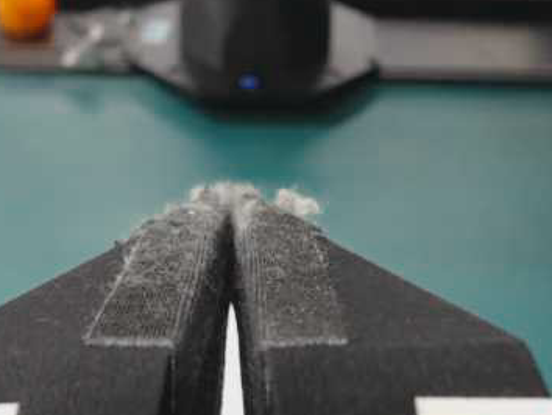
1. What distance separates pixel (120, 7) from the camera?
98.8 cm
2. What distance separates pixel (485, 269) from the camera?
63.9 cm
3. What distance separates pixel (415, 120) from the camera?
80.6 cm
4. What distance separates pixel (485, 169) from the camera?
74.8 cm
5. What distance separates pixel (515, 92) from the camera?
86.1 cm
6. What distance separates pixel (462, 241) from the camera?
66.5 cm
